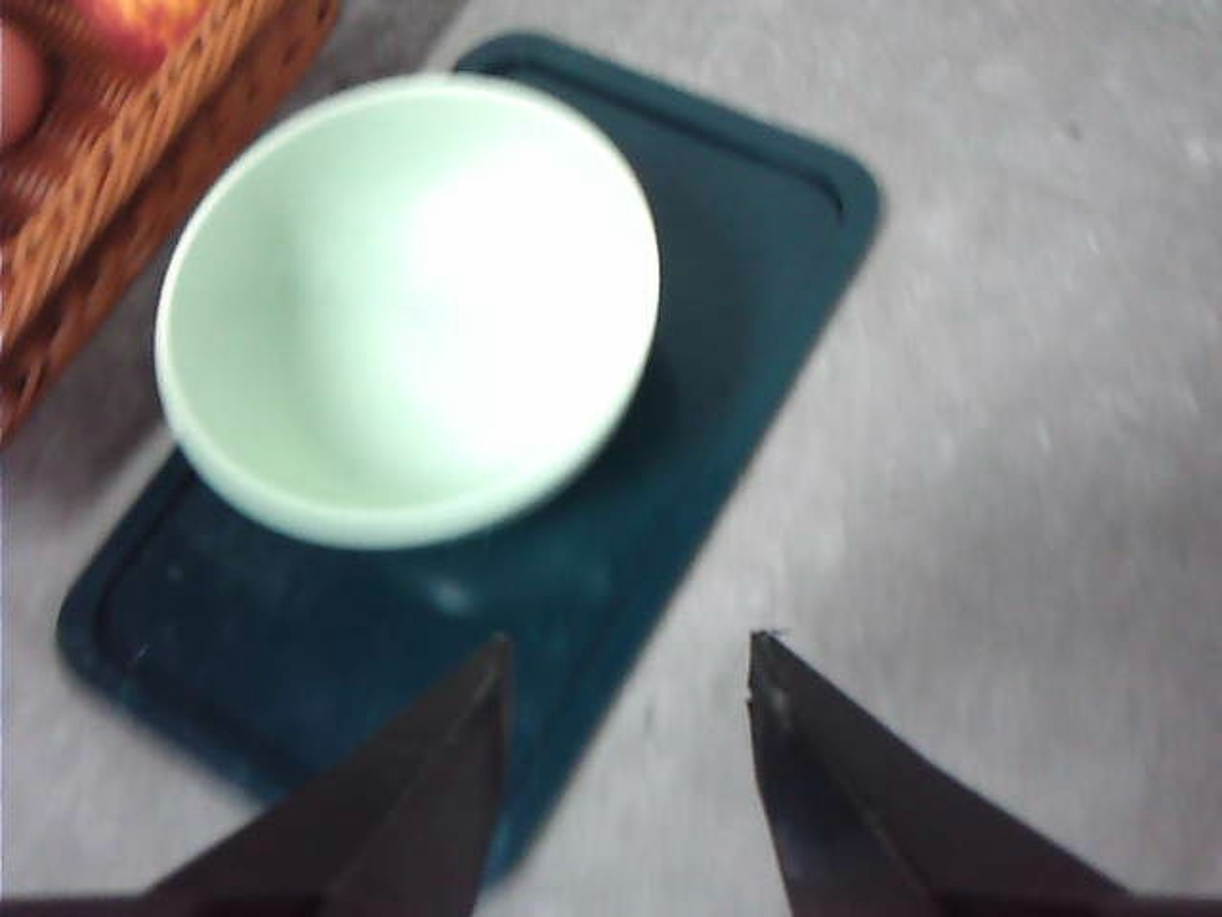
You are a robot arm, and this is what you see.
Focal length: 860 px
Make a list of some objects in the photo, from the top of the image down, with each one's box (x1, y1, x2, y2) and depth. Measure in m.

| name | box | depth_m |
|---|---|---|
| brown wicker basket | [0, 0, 338, 445] | 0.246 |
| dark green tray | [59, 36, 878, 875] | 0.258 |
| light green bowl | [155, 75, 659, 548] | 0.278 |

